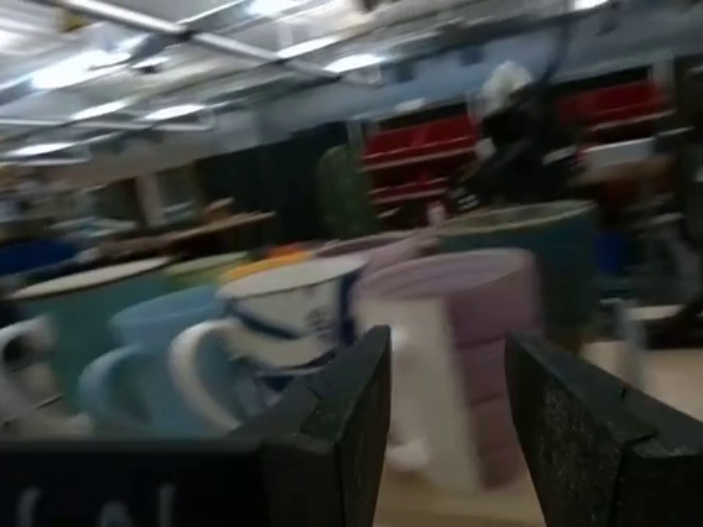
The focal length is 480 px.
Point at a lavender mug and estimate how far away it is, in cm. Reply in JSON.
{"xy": [454, 300], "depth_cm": 19.5}
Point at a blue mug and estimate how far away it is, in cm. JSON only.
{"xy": [128, 394], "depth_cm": 27.6}
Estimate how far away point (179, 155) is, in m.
4.68
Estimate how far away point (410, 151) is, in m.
3.33
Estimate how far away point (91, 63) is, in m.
3.89
